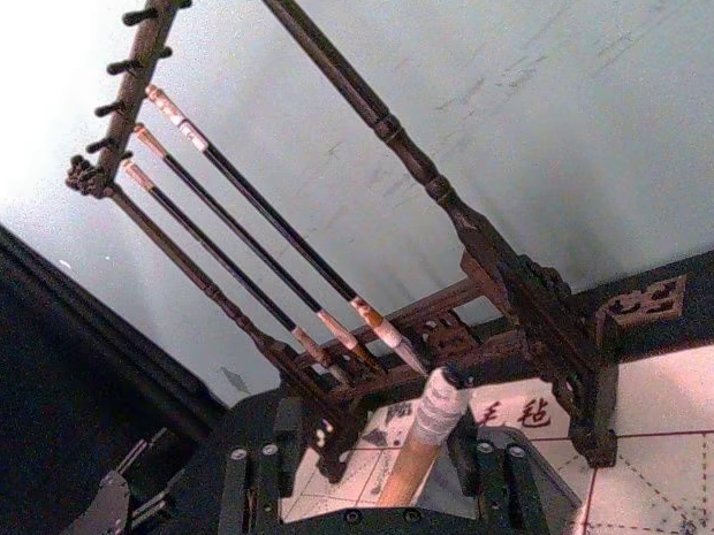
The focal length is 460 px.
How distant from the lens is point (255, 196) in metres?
0.292

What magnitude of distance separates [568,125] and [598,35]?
5.6 centimetres

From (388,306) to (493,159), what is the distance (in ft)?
0.732

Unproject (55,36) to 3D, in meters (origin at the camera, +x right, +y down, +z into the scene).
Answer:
(-0.325, -0.250, 0.484)

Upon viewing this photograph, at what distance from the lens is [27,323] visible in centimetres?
92.0

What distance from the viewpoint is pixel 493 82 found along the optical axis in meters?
0.303

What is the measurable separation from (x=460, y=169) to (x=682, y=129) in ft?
0.470

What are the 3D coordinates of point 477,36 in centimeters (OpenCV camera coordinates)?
(7.7, -14.8, 28.9)

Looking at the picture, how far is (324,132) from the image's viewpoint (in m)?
0.398

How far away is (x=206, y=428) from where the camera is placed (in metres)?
1.000

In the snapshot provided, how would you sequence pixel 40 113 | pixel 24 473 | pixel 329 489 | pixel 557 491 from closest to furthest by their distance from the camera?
pixel 557 491
pixel 329 489
pixel 40 113
pixel 24 473

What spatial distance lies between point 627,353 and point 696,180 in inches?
4.62

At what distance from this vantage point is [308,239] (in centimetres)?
50.2

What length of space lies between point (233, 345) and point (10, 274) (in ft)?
1.720

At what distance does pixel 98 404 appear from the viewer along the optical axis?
0.934 metres

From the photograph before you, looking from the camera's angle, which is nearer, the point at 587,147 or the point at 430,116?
the point at 587,147

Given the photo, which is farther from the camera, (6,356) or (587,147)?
(6,356)

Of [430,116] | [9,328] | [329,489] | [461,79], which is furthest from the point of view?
[9,328]

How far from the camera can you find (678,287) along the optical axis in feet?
0.958

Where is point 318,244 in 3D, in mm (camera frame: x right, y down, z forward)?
(-42, -25, 500)

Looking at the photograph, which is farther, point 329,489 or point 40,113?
point 40,113

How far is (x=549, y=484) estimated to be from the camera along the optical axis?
223 millimetres

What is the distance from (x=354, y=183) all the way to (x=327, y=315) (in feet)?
0.459
